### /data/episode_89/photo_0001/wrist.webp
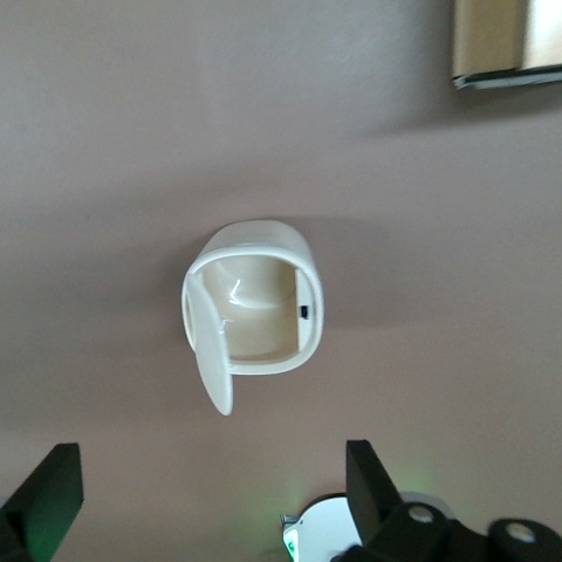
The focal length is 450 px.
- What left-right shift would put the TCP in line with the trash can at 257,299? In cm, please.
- 2.2 cm right.
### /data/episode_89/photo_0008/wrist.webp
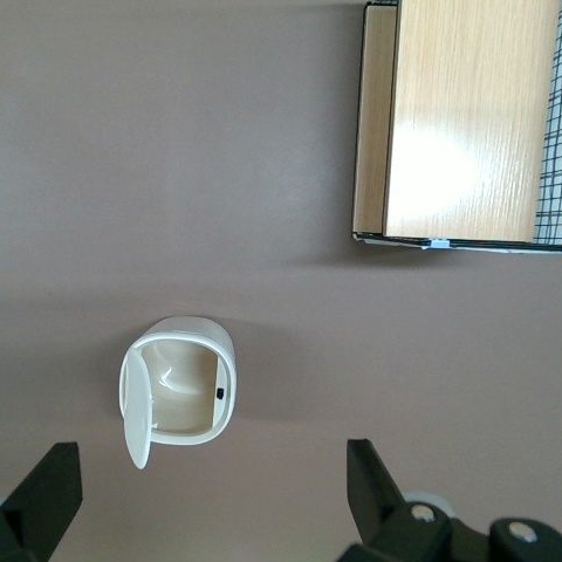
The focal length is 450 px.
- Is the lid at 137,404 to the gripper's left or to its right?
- Left.
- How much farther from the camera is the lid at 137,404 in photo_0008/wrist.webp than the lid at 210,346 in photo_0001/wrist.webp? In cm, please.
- 9.0 cm.
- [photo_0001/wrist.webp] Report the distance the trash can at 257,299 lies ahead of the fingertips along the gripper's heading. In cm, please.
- 41.3 cm.
